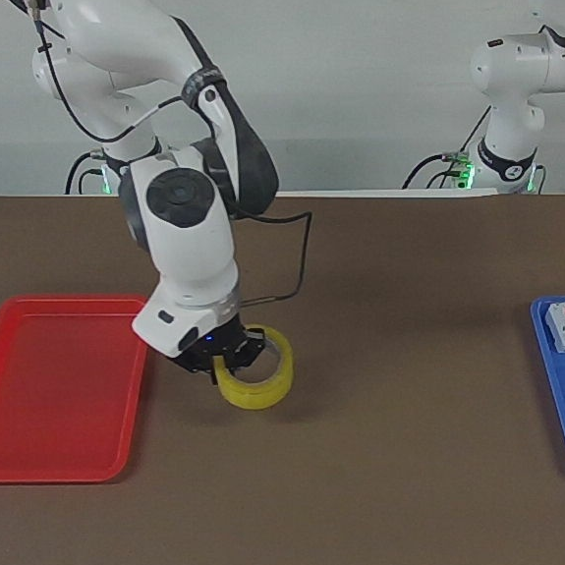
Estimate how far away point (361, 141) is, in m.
1.930
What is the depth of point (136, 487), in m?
0.881
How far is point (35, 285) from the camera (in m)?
1.098
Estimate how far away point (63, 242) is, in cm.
115.9
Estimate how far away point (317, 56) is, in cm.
167.2
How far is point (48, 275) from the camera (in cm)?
110.8
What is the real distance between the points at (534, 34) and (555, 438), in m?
0.732
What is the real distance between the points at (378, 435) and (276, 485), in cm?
17.6
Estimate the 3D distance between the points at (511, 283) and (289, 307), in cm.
41.4
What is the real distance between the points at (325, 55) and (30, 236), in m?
0.949
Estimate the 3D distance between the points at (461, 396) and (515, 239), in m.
0.373
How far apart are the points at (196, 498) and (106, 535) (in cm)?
12.9
